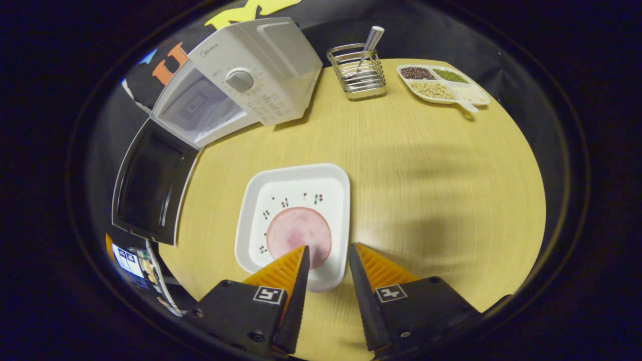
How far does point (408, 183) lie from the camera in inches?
5.89

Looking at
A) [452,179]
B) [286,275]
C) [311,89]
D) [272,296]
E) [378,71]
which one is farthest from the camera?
[311,89]

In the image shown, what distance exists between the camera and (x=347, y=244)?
0.14 m

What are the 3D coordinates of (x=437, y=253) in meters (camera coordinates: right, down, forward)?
(0.107, 0.074, 0.110)

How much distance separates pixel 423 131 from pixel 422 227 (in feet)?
0.43

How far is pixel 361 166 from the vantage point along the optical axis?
179 mm

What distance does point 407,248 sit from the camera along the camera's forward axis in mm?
125

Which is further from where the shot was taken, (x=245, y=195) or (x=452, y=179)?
(x=245, y=195)

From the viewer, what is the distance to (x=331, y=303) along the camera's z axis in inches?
4.92

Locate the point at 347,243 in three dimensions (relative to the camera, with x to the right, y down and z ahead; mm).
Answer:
(23, 61, 138)

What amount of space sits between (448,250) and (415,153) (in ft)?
0.41

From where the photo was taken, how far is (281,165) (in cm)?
23.1

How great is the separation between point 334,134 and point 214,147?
0.36 meters

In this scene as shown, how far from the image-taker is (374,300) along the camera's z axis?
60 millimetres

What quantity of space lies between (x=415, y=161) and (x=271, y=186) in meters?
0.19

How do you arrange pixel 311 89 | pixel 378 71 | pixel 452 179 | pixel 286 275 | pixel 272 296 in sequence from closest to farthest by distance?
pixel 272 296 < pixel 286 275 < pixel 452 179 < pixel 378 71 < pixel 311 89

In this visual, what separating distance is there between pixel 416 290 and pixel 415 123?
0.21 m

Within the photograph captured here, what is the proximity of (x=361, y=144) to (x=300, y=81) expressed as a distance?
0.563 feet

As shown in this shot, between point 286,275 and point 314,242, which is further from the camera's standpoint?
point 314,242

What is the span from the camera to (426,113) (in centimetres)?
17.1

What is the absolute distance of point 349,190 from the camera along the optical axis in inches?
6.20

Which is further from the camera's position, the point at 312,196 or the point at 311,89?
the point at 311,89

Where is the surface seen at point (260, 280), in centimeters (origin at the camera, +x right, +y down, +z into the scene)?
(-4.1, 7.1, 8.2)
